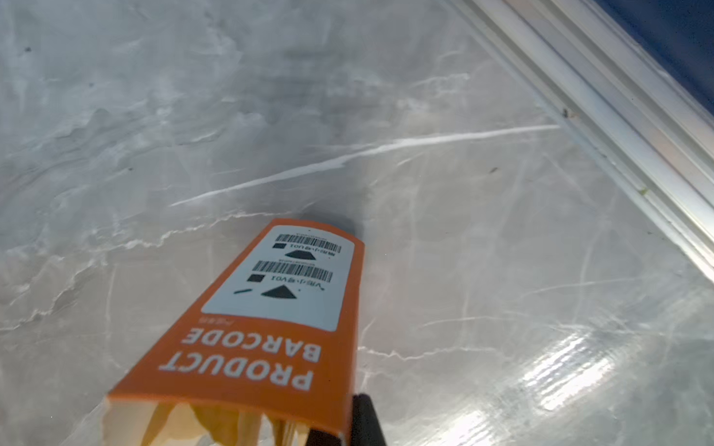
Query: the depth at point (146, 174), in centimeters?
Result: 22.0 cm
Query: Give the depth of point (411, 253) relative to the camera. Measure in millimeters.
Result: 186 mm
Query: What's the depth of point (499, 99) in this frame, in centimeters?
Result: 16.8 cm
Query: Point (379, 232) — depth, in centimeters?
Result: 18.9 cm
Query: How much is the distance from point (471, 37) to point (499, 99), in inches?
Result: 1.3 in
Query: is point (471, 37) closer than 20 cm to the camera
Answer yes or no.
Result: Yes
